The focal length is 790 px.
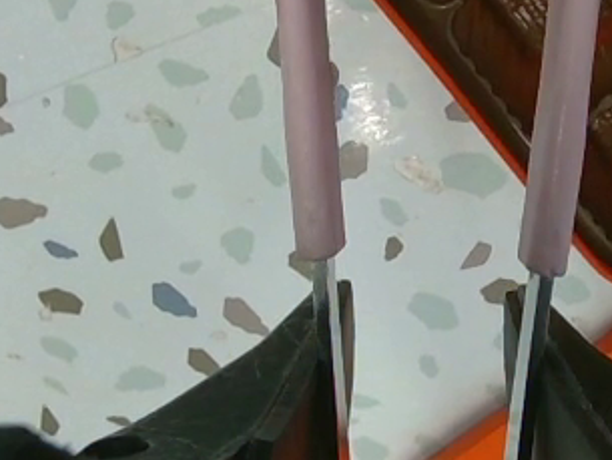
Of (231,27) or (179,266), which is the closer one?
(231,27)

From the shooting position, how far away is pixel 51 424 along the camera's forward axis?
35.0 cm

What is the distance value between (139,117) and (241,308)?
0.079m

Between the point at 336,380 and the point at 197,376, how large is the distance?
0.204 m

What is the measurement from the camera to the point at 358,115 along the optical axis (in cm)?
23.9

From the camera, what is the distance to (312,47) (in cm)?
10.0

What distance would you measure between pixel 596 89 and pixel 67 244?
190mm

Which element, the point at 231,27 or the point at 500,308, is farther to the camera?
the point at 500,308

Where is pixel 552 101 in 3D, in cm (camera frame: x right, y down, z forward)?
(3.2, -1.7, 9.9)

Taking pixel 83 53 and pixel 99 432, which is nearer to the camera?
pixel 83 53

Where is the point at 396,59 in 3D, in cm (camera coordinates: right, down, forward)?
(2.6, -4.9, 22.6)

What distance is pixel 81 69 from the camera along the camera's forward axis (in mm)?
249

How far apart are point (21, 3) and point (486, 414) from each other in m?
0.214

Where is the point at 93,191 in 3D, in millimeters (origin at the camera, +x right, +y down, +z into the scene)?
(-69, -13, 275)

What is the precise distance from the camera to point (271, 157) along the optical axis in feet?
0.832

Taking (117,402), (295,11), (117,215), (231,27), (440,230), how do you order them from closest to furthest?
(295,11) < (231,27) < (440,230) < (117,215) < (117,402)

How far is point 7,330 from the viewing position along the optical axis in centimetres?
32.1

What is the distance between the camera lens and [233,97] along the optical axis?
244mm

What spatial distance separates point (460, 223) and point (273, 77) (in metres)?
0.076

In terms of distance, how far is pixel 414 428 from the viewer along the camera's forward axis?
0.314 m

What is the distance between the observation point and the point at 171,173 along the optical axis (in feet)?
0.868

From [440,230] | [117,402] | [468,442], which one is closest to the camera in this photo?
[440,230]
